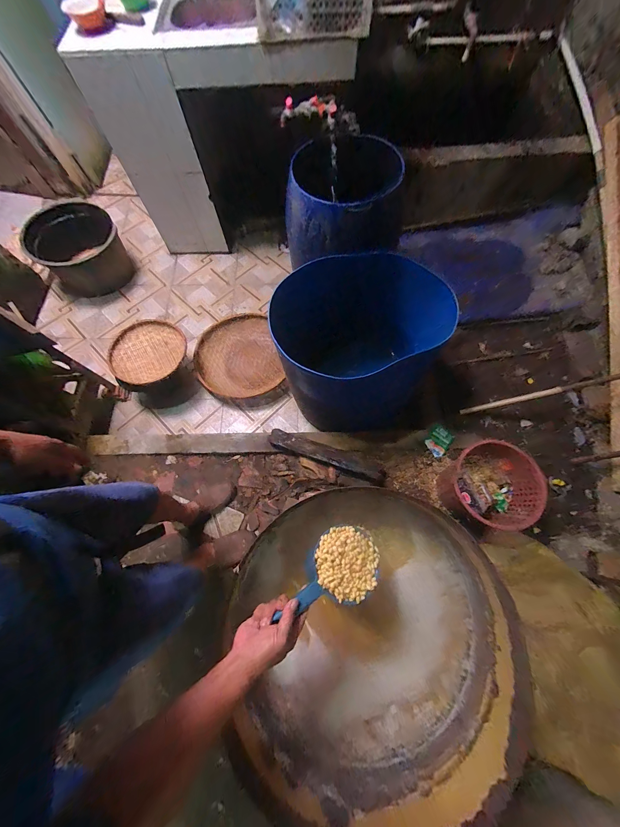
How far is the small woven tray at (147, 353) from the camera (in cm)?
141.0
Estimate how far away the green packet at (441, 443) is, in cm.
124.6
